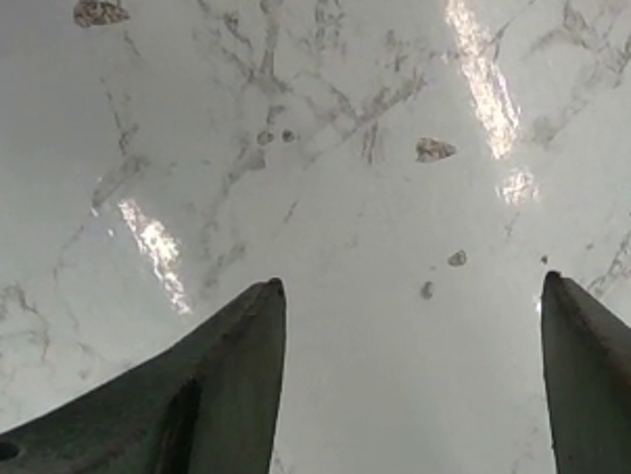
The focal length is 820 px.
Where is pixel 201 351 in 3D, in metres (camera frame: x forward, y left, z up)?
(0.111, 0.015, -0.015)

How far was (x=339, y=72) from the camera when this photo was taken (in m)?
0.193

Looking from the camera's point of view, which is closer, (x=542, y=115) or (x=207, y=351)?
(x=207, y=351)

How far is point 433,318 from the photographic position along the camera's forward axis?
0.755ft

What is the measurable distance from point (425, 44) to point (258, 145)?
4.7 centimetres

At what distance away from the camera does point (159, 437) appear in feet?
0.273

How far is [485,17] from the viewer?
7.70 inches

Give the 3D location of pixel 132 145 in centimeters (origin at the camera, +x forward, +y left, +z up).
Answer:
(19.0, 4.1, 2.1)

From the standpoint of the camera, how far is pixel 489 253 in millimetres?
225

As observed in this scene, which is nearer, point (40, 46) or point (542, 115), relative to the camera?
point (40, 46)

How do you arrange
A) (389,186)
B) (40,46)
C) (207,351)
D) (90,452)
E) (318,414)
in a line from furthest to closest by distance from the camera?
(318,414), (389,186), (40,46), (207,351), (90,452)

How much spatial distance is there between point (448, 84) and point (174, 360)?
0.119 metres

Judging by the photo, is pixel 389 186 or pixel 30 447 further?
pixel 389 186

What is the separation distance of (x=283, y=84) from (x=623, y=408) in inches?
4.91

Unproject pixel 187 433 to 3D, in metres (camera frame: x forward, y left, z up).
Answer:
(0.090, 0.013, -0.021)

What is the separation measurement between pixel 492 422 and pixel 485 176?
0.083 m

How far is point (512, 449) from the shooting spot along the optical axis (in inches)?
10.22

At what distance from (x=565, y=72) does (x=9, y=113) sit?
0.133 m

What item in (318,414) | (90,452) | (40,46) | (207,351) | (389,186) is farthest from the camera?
(318,414)

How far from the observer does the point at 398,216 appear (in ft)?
0.700

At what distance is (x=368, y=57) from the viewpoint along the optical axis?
0.193 metres

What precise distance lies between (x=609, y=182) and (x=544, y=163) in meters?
0.023

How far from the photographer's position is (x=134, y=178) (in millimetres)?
193
